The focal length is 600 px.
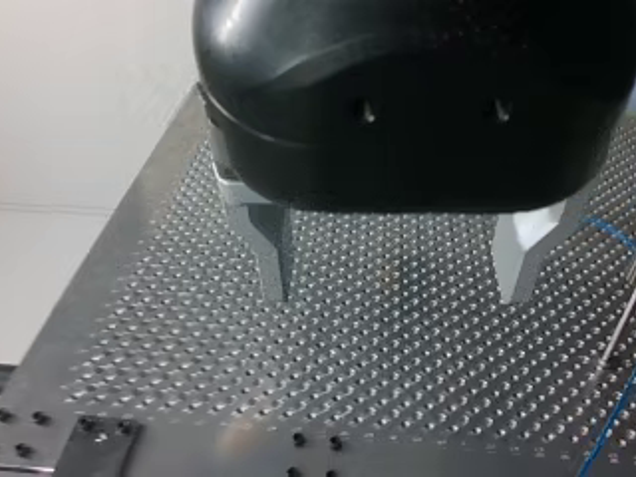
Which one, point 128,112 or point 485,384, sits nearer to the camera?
point 485,384

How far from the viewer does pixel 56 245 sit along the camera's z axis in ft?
5.766

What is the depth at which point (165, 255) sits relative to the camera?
2.204 ft

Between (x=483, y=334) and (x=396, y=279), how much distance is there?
0.112 m

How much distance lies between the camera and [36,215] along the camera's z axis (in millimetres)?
1868

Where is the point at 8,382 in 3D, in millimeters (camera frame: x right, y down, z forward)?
(-265, 124, 534)

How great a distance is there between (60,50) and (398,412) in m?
1.313

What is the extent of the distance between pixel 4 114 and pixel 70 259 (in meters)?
0.407

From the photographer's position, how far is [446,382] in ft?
1.754

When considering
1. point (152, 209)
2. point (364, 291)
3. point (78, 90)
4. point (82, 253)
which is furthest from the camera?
point (82, 253)

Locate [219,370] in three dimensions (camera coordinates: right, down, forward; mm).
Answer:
(-88, 119, 545)

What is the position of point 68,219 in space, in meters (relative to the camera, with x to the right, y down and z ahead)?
(-0.740, -0.055, 1.853)

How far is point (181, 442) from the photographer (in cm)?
48.7

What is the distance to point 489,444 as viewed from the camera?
1.593ft

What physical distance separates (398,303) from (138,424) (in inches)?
10.65

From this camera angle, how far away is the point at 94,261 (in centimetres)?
66.2

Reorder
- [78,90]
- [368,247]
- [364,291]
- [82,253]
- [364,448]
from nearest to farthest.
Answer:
[364,448]
[364,291]
[368,247]
[78,90]
[82,253]

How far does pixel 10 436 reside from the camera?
0.491 meters

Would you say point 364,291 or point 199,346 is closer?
point 199,346

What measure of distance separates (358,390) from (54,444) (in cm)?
24.8

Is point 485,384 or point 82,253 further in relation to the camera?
point 82,253

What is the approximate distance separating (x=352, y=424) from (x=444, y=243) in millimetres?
272

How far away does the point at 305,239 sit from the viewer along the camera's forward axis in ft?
2.285
